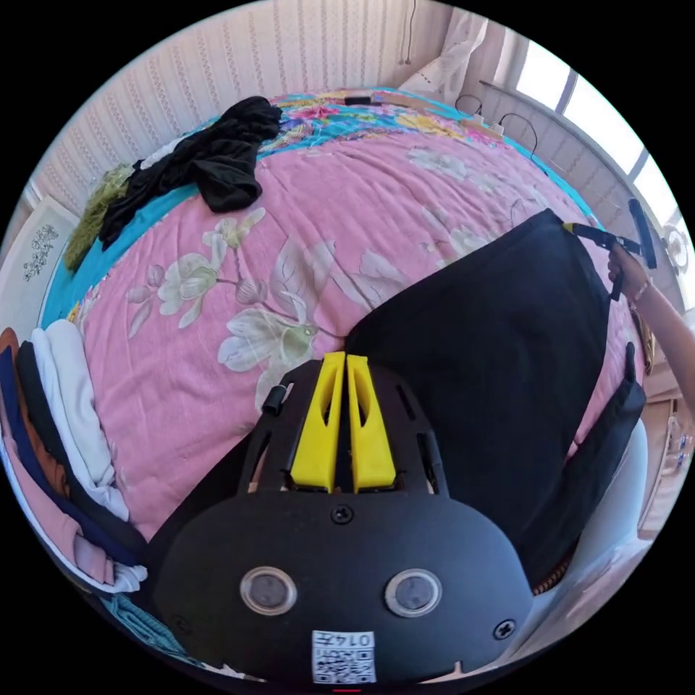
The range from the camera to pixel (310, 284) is 19.9 cm.
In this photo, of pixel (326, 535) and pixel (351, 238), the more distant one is pixel (351, 238).
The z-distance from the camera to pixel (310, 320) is 19.0 cm.
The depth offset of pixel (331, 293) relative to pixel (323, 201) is -3.3 cm.
